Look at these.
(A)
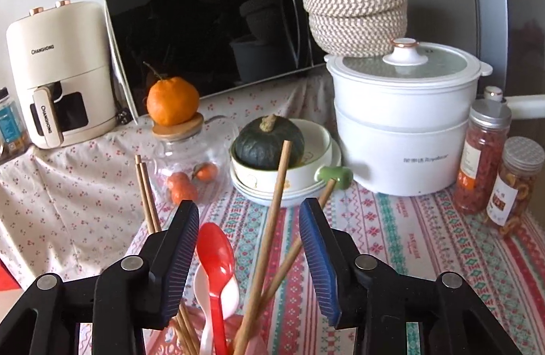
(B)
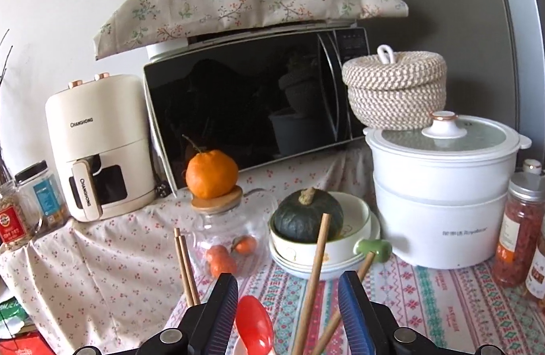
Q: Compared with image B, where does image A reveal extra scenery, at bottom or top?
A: Bottom
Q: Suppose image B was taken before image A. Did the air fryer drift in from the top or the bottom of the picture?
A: The bottom
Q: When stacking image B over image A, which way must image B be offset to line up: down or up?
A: Up
